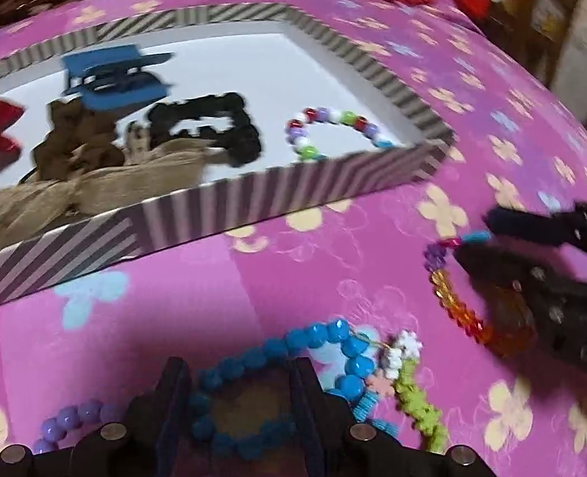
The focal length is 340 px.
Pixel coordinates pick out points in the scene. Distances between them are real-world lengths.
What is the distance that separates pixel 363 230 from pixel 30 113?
9.70 inches

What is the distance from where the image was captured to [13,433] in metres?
0.08

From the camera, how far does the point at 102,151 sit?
131 millimetres

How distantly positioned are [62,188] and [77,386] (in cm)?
8.3

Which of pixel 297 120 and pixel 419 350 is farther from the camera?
pixel 297 120

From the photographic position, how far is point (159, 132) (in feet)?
0.55

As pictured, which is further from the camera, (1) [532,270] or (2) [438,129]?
(2) [438,129]

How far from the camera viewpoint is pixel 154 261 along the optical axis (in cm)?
14.3

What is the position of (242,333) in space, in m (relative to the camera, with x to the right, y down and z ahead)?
(-0.020, 0.038, 0.132)

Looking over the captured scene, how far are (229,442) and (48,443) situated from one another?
0.07m

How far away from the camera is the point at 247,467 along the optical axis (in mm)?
101

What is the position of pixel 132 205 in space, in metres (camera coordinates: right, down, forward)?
(-0.057, -0.013, 0.112)

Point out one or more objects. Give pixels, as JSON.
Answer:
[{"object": "blue bead bracelet", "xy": [269, 396]}, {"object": "purple bracelet", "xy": [69, 420]}]

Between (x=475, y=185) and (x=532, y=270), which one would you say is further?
(x=475, y=185)

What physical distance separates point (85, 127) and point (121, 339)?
0.12 metres

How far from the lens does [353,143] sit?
0.697 feet

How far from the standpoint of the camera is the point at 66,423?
91 millimetres

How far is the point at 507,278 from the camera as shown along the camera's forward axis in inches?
5.73
